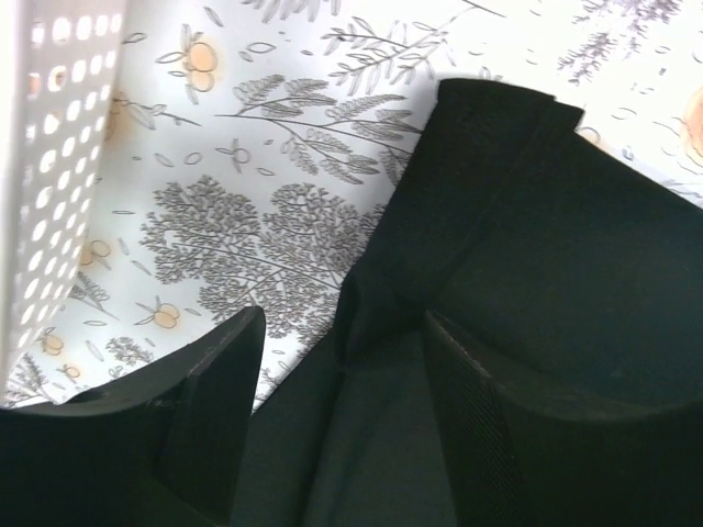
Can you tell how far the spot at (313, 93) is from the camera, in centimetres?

about 15.6 centimetres

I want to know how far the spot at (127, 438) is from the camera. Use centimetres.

about 6.0 centimetres

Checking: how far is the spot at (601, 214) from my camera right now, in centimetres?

about 16.5 centimetres

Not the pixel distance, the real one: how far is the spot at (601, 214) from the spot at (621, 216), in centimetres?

about 0.7 centimetres

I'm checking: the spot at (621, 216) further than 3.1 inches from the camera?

yes

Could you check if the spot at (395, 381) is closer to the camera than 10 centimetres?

no

